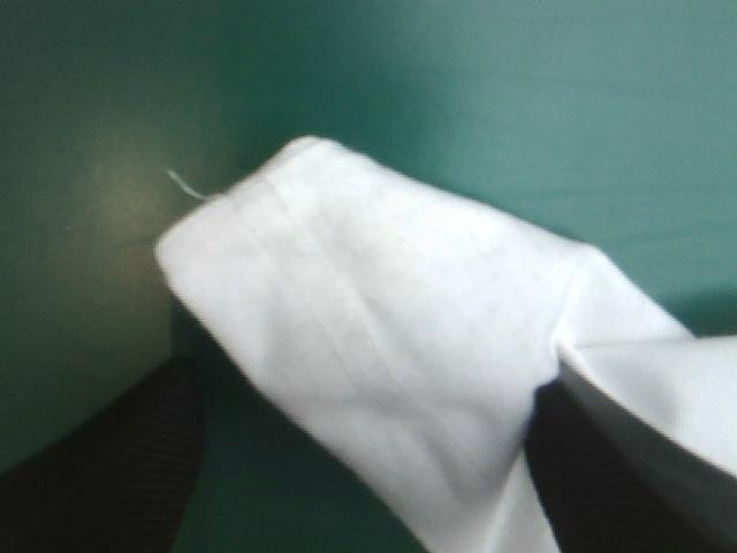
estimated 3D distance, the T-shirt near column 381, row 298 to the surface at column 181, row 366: 4.1 centimetres
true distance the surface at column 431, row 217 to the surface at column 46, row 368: 8.9 centimetres
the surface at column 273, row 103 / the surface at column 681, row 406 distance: 9.8 centimetres
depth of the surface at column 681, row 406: 11.2 centimetres
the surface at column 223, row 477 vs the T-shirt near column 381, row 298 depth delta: 2.0 centimetres
